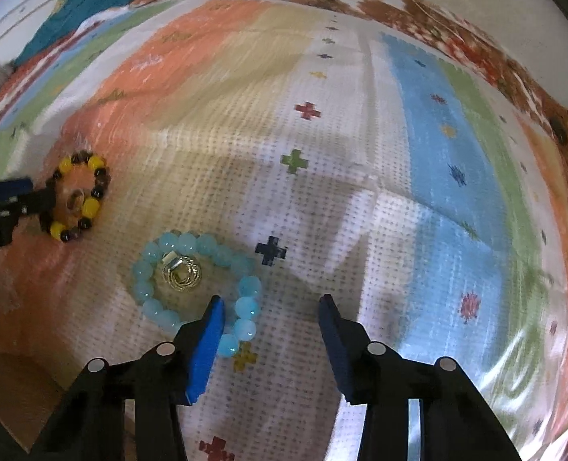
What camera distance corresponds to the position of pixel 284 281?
12.3 centimetres

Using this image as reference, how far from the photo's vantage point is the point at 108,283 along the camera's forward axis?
4.46 inches

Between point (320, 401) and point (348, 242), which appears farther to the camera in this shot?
point (348, 242)

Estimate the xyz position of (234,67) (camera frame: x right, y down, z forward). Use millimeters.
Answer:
(-45, -156, 194)

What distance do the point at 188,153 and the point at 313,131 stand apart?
0.086 metres

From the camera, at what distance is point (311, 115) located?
0.559 feet

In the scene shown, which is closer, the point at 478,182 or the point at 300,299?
the point at 300,299

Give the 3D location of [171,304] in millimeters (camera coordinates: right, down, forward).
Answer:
(-58, 37, 114)

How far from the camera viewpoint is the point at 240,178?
0.472ft

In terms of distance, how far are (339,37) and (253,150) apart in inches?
9.98

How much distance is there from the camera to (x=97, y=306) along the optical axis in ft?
0.351

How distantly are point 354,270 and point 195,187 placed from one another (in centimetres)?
10.3

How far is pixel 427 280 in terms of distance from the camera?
12.9 centimetres

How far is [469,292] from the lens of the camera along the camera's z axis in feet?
0.429

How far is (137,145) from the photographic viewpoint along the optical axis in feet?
0.495

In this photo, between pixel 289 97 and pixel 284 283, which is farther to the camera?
pixel 289 97

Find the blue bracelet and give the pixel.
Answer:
(196, 286)

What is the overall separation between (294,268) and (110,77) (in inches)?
11.17
